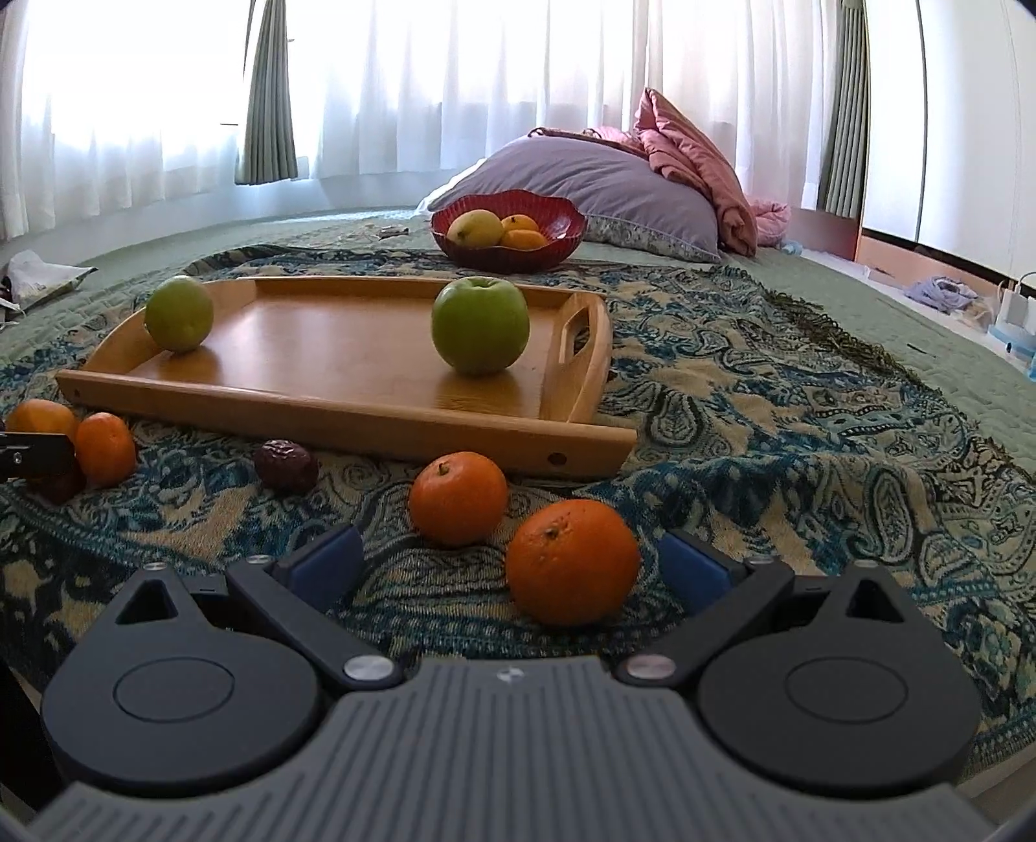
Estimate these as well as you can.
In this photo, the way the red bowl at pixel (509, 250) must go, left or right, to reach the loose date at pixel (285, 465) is left.
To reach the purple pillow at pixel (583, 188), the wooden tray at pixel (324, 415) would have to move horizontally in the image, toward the right.
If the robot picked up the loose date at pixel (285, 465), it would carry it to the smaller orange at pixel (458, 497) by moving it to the right in the frame.
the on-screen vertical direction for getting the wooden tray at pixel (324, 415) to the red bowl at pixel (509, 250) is up
